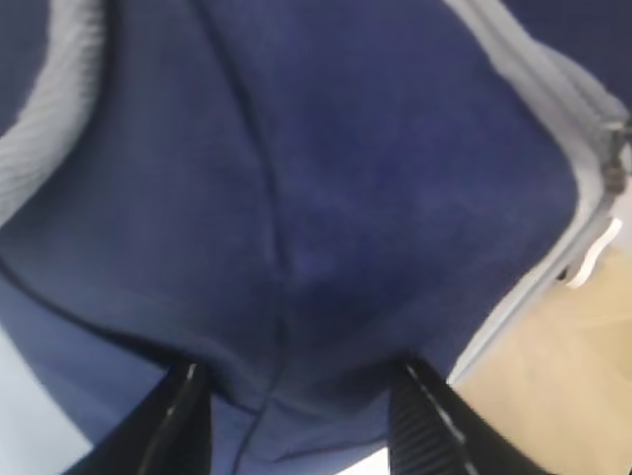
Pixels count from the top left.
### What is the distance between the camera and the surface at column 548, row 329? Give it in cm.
141.3 cm.

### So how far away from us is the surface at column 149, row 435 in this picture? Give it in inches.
3.4 in.

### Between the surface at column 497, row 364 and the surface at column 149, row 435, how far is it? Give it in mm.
1322 mm.

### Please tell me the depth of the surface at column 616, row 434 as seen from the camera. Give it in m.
1.400 m.

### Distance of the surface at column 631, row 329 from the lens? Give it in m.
1.516 m.

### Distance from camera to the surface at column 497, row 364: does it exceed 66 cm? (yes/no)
Yes.

